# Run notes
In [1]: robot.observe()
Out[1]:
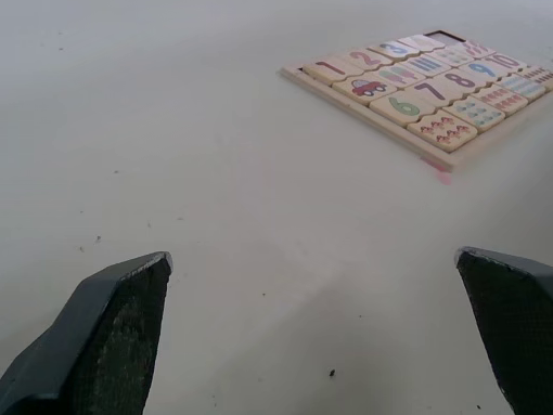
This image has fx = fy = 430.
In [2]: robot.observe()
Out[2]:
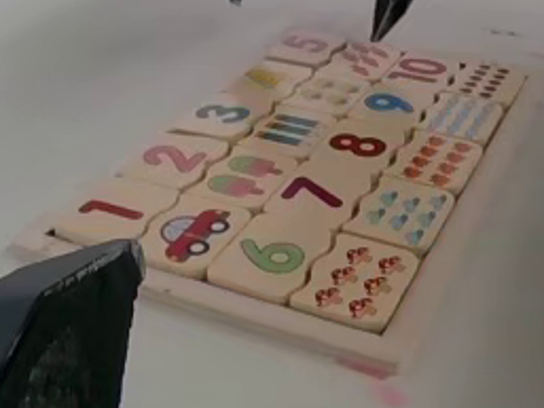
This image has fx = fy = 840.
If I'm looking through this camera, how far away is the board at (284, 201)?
28.0 cm.
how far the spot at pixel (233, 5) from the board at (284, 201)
19.6 cm.
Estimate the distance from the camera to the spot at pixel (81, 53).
39.5 cm.
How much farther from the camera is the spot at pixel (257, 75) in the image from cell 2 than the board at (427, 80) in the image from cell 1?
7.6 cm.
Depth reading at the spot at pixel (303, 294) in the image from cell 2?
24.0 cm.
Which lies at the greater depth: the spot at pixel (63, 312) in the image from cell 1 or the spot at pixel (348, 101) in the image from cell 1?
The spot at pixel (348, 101) in the image from cell 1.
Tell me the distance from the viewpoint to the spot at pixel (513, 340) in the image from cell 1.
8.0 cm.
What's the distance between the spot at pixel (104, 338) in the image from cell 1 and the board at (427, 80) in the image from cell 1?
28.0 cm.
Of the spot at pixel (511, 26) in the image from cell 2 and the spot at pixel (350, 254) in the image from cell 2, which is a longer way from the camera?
The spot at pixel (511, 26) in the image from cell 2.
